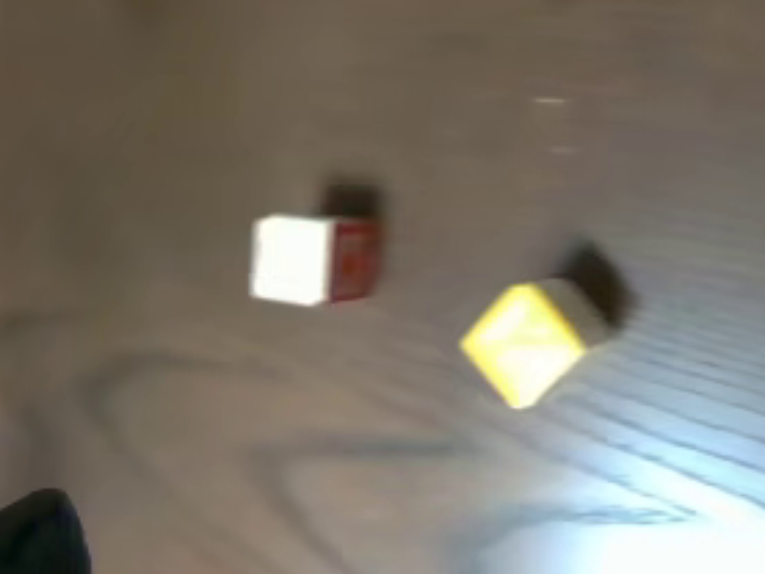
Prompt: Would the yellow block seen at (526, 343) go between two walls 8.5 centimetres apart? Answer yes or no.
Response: yes

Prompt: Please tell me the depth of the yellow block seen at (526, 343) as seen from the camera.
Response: I'd estimate 28.1 centimetres.

